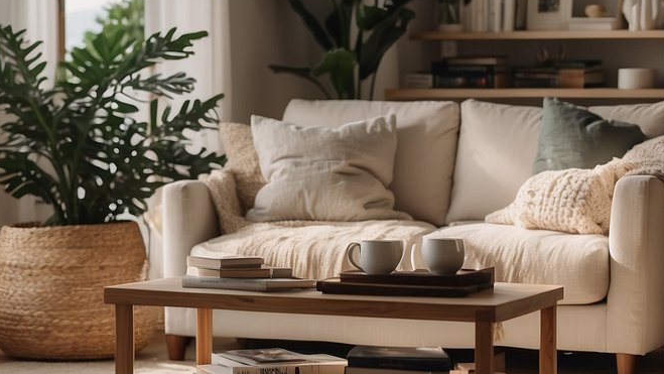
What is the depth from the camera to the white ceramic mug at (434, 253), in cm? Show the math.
Opposite edges: (409, 255), (465, 255)
Physical size across the line of sight ≈ 13.0 cm
Size in pixels = 465 − 409 = 56 px
Focal length ≈ 1580 px
Depth = focal length × physical size ÷ size in pixels = 1580 × 13.0 ÷ 56 = 366.8 cm
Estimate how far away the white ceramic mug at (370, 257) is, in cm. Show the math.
Opposite edges: (344, 256), (403, 256)
Physical size across the line of sight ≈ 13.8 cm
Size in pixels = 403 − 344 = 59 px
Depth = focal length × physical size ÷ size in pixels = 1580 × 13.8 ÷ 59 = 369.6 cm
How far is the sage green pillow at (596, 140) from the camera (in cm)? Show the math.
Opposite edges: (538, 137), (646, 137)
Physical size across the line of sight ≈ 34.2 cm
Size in pixels = 646 − 538 = 108 px
Depth = focal length × physical size ÷ size in pixels = 1580 × 34.2 ÷ 108 = 500.3 cm
